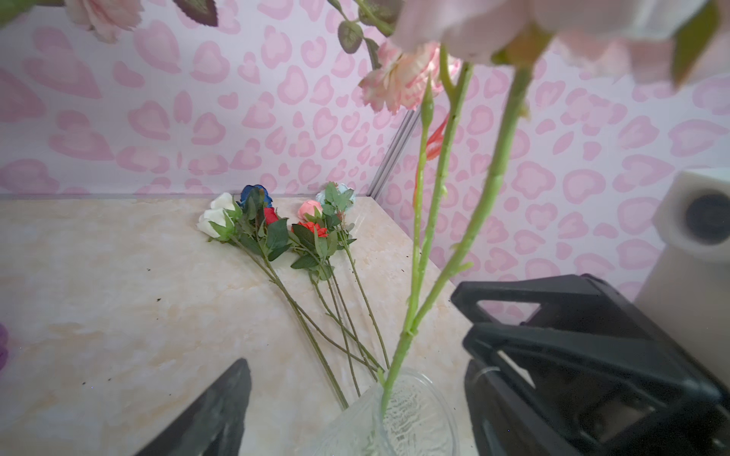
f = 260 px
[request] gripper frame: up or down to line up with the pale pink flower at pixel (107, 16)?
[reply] up
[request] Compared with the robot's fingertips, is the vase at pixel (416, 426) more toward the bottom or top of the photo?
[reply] Bottom.
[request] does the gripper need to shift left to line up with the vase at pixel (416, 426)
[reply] No.
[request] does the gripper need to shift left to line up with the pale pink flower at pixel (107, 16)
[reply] Yes.
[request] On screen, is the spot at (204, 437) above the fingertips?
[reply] No.
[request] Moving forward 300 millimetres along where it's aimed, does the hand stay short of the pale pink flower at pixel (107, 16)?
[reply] No.
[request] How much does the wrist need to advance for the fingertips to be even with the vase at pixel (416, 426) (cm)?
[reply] 4.1
